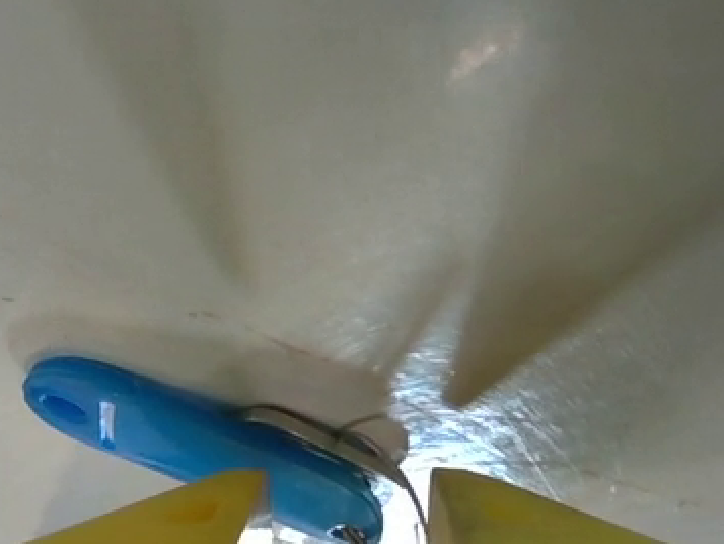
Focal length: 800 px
What is the distance between the camera and pixel (76, 299)?
3.3 inches
Quick check: how far is pixel (432, 360) from pixel (220, 540)?
1.0 inches
depth from camera for pixel (222, 348)
3.4 inches
Determine the distance from pixel (76, 299) to pixel (670, 504).
2.8 inches
What's the depth to pixel (220, 540)?
2.9 inches
Tell me the distance from the viewpoint to pixel (670, 504).
3.7 inches
Estimate depth: pixel (578, 439).
3.4 inches
Given 6.6 inches, is pixel (601, 340) nearer the camera than that?
yes
